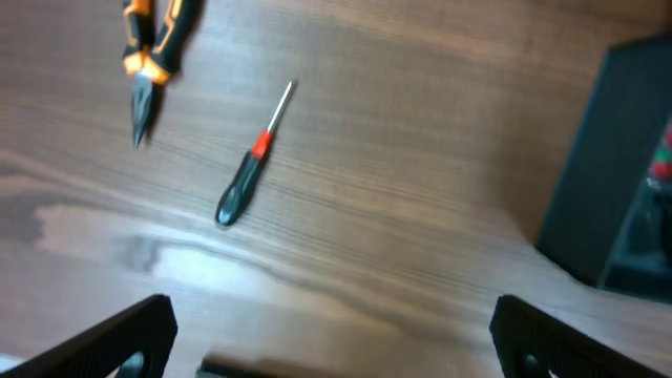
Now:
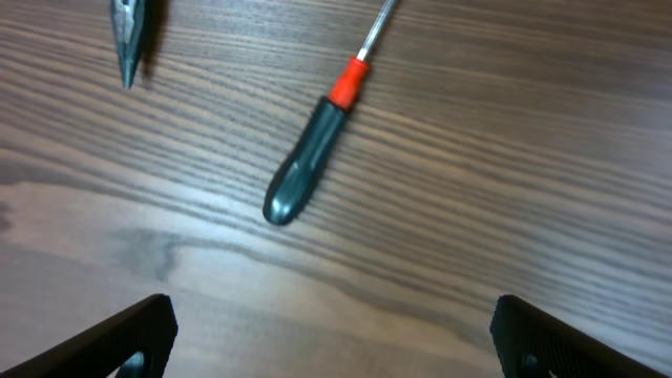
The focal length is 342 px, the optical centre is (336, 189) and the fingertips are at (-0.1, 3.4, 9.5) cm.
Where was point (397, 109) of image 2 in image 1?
[292, 155]
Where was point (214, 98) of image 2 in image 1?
[188, 153]
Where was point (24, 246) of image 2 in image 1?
[52, 250]
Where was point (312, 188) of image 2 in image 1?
[246, 203]
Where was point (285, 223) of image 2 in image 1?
[228, 226]
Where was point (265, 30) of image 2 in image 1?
[218, 116]
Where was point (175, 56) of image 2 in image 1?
[165, 129]
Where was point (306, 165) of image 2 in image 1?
[239, 189]
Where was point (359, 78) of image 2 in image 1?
[269, 139]
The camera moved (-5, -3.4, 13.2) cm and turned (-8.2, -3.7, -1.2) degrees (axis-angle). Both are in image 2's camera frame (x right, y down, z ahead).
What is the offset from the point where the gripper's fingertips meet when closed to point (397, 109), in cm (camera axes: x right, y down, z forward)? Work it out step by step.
Same point in image 1: (292, 155)
Lens distortion: small
Without the rotation = (292, 155) rotated by (8.2, 3.7, 1.2) degrees = (315, 104)
Shift in x = 315 − 397 = -82 px
Pixels from centre = 315 − 336 = -21 px
Depth = (focal length × move right − pixels from centre × move ahead) ÷ shift = (342 × (-5) − (-21) × 13.2) ÷ (-82) = (-1710 − (-277.2)) ÷ (-82) = -1432.8 ÷ (-82) = 17.5 cm
Right of the camera = (x − centre x) × depth ÷ focal length = (397 − 336) × 17.5 ÷ 342 = 3.1 cm
Down from the camera = (y − centre y) × depth ÷ focal length = (109 − 189) × 17.5 ÷ 342 = -4.1 cm
Offset = (right, down, depth) − fingertips = (3.1, -4.1, 17.5) − (-0.1, 3.4, 9.5) = (3.2, -7.5, 8.0) cm
Would the fingertips close on that exact spot? no
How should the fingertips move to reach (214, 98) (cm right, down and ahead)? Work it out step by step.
Same point in image 1: (188, 153)
Lens distortion: small
Without the rotation = (188, 153) rotated by (8.2, 3.7, 1.2) degrees = (211, 101)
Shift in x = 211 − 214 = -3 px, too small to triangulate
Depth ≈ 18.6 cm
Right of the camera = (x − centre x) × depth ÷ focal length = (214 − 336) × 18.6 ÷ 342 = -6.6 cm
Down from the camera = (y − centre y) × depth ÷ focal length = (98 − 189) × 18.6 ÷ 342 = -4.9 cm
Offset = (right, down, depth) − fingertips = (-6.6, -4.9, 18.6) − (-0.1, 3.4, 9.5) = (-6.5, -8.3, 9.1) cm
Would the fingertips close on that exact spot? no
